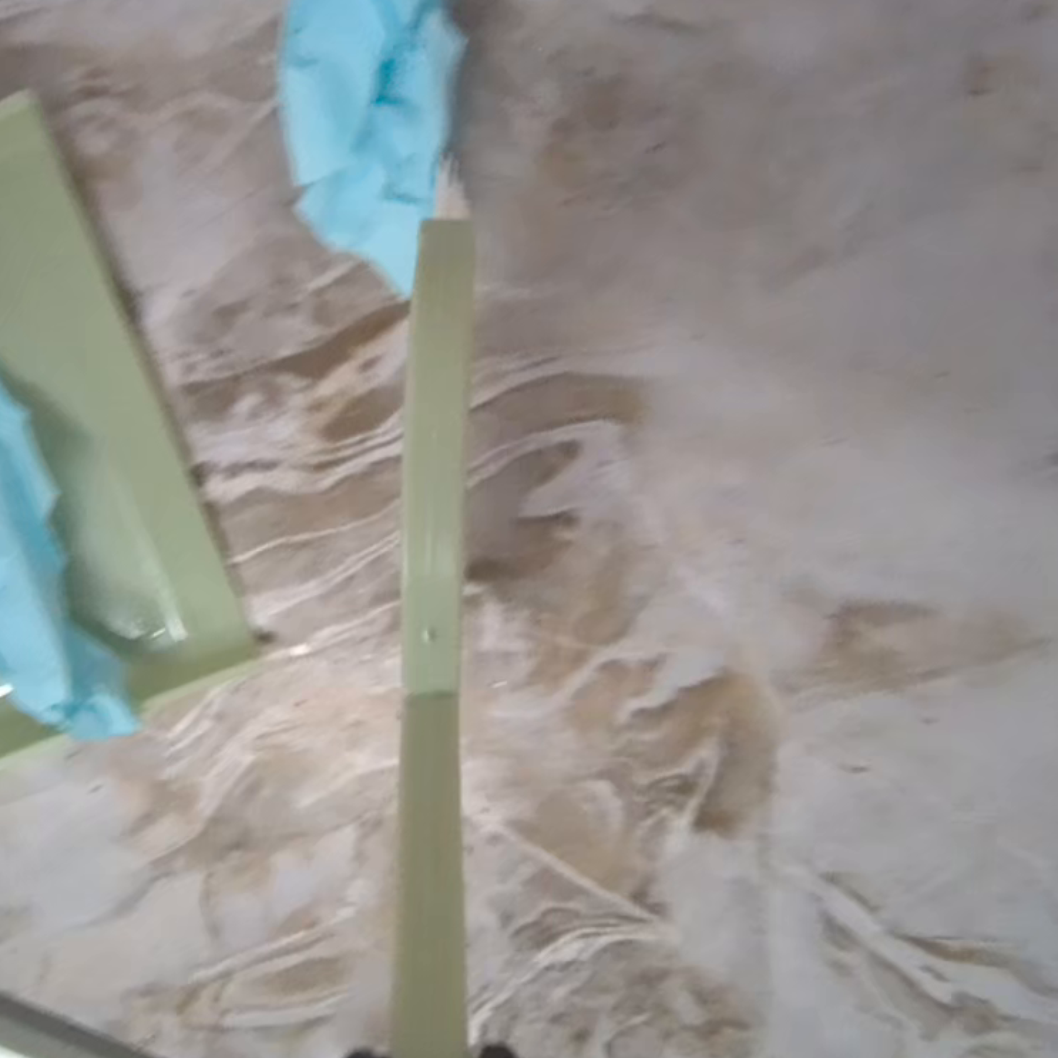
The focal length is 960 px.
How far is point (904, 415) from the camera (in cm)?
23.1
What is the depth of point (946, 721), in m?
0.250
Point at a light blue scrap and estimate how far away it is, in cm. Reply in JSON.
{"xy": [369, 43], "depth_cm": 20.4}
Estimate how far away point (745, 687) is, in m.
0.249
